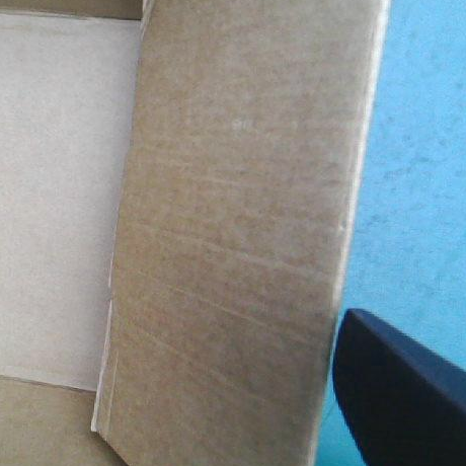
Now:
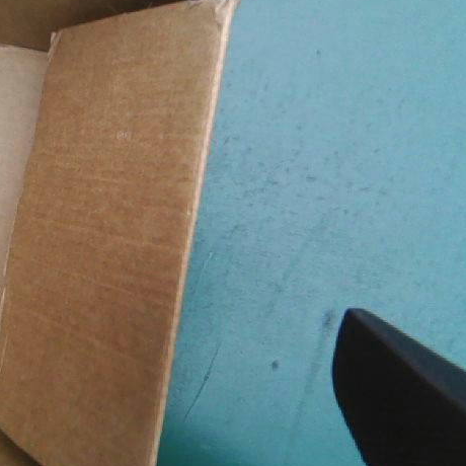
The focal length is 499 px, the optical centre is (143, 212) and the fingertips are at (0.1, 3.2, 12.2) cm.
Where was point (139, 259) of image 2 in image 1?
[271, 283]
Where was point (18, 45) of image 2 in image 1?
[100, 16]
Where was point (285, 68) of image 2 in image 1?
[440, 7]
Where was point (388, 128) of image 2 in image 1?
out of view
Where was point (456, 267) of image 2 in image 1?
out of view
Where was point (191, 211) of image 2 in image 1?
[345, 225]
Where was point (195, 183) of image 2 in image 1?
[349, 188]
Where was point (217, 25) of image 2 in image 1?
out of view
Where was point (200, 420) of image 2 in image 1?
[331, 442]
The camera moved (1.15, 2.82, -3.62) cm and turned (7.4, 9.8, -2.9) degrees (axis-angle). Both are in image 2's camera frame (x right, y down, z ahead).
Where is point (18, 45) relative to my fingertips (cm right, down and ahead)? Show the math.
Same point in image 1: (100, 16)
Lens distortion: small
With the camera's turn undone = (100, 16) rotated by (-7.4, -9.8, 2.9) degrees = (24, 79)
Parallax in y = 79 - 45 = 34 px
Pixels from centre = 79 - 212 = -133 px
Depth = (focal length · move down - pixels from centre · move ahead) / parallax = (499 · 2.82 - (-133) · (-3.62)) / 34 = (1407.18 - 481.46) / 34 = 925.72 / 34 = 27.2 cm
Right of the camera = (x - centre x) · depth / focal length = (18 - 143) · 27.2 / 499 = -6.8 cm
Down from the camera = (y - centre y) · depth / focal length = (45 - 212) · 27.2 / 499 = -9.1 cm
From the fingertips = (right, down, depth) - fingertips = (-6.8, -9.1, 27.2) - (0.1, 3.2, 12.2) = (-6.9, -12.3, 15.0) cm
Between the fingers? no
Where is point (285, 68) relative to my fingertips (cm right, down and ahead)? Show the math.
Same point in image 1: (440, 7)
Lens distortion: small
With the camera's turn undone = (440, 7) rotated by (-7.4, -9.8, 2.9) degrees = (332, 103)
Parallax in x = 332 - 285 = 47 px
Pixels from centre = 332 - 143 = 189 px
Depth = (focal length · move right - pixels from centre · move ahead) / parallax = (499 · 1.15 - 189 · (-3.62)) / 47 = (573.85 - (-684.18)) / 47 = 1258.03 / 47 = 26.8 cm
Right of the camera = (x - centre x) · depth / focal length = (285 - 143) · 26.8 / 499 = 7.6 cm
Down from the camera = (y - centre y) · depth / focal length = (68 - 212) · 26.8 / 499 = -7.7 cm
From the fingertips = (right, down, depth) - fingertips = (7.6, -7.7, 26.8) - (0.1, 3.2, 12.2) = (7.5, -10.9, 14.6) cm
Between the fingers? no
